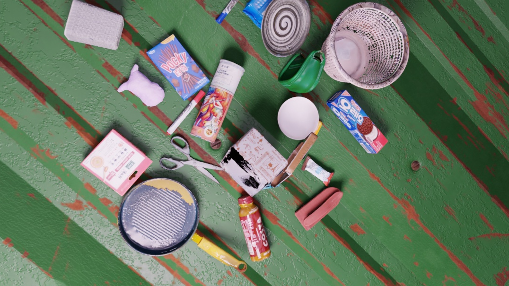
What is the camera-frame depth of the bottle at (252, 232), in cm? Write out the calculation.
Edges: (244, 195), (262, 260)
Actual size across the line of sight ≈ 18.1 cm
Size in pixels = sqrt((262 - 244)^2 + (260 - 195)^2) = 67 px
Focal length ≈ 430 px
Distance = focal length * actual size / size in pixels = 430 * 18.1 / 67 = 116.2 cm
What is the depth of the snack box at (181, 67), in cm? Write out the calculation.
Edges: (159, 43), (197, 91)
Actual size across the line of sight ≈ 16.2 cm
Size in pixels = sqrt((197 - 159)^2 + (91 - 43)^2) = 61 px
Distance = focal length * actual size / size in pixels = 430 * 16.2 / 61 = 114.2 cm
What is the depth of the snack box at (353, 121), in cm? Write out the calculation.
Edges: (333, 94), (380, 150)
Actual size across the line of sight ≈ 21.4 cm
Size in pixels = sqrt((380 - 333)^2 + (150 - 94)^2) = 73 px
Distance = focal length * actual size / size in pixels = 430 * 21.4 / 73 = 126.1 cm
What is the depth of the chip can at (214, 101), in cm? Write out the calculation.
Edges: (232, 62), (201, 138)
Actual size across the line of sight ≈ 22.0 cm
Size in pixels = sqrt((232 - 201)^2 + (138 - 62)^2) = 82 px
Distance = focal length * actual size / size in pixels = 430 * 22.0 / 82 = 115.4 cm
